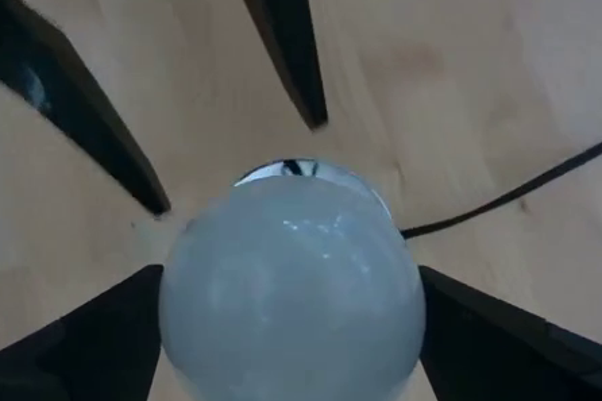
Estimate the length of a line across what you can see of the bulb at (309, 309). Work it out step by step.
Real span ≈ 5.6 cm
Edge pixels: (159, 309), (424, 309)
Span in pixels = 424 - 159 = 265 px
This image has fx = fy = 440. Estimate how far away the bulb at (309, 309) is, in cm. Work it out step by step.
Depth = focal length × real span / span in pixels = 440 × 5.6 / 265 = 9.3 cm
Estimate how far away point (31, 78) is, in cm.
11.4
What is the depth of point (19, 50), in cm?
11.2
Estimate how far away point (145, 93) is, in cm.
25.3
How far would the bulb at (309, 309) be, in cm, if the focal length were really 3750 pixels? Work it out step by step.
Depth = focal length × real span / span in pixels = 3750 × 5.6 / 265 = 79.2 cm
